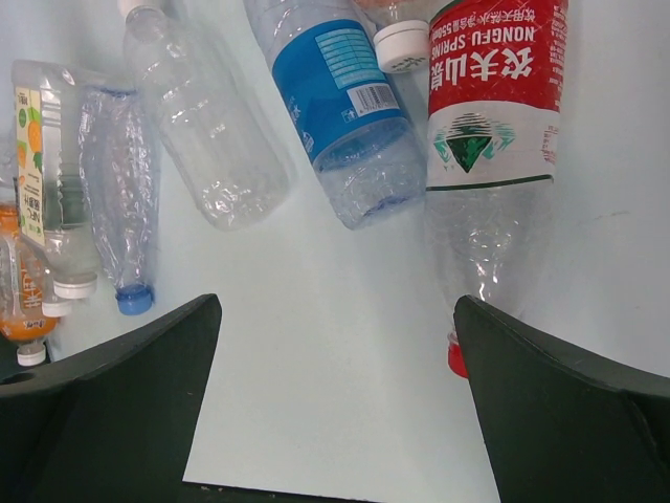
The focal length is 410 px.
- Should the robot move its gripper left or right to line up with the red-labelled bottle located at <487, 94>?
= right
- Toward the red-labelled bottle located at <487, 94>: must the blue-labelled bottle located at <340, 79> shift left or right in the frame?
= right
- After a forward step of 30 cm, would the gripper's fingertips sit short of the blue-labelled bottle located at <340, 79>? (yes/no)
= no
